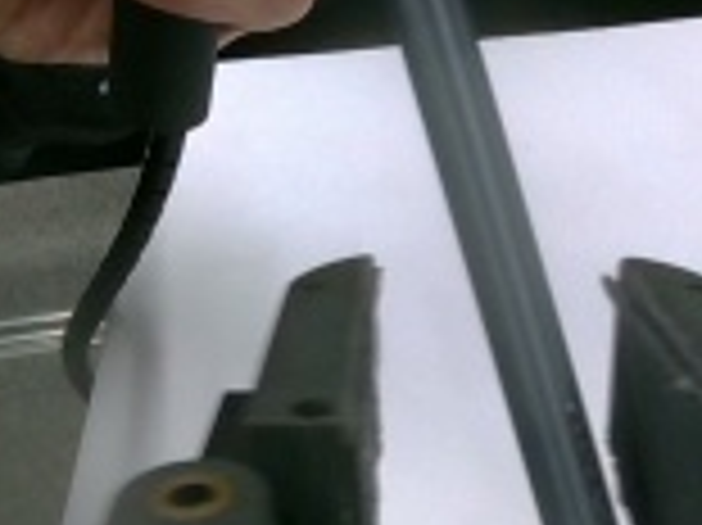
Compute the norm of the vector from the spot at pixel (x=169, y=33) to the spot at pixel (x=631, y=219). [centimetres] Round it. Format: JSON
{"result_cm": 23}
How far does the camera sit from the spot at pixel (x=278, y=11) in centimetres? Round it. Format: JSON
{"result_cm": 22}
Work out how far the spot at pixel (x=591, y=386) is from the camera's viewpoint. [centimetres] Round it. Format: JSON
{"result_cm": 32}
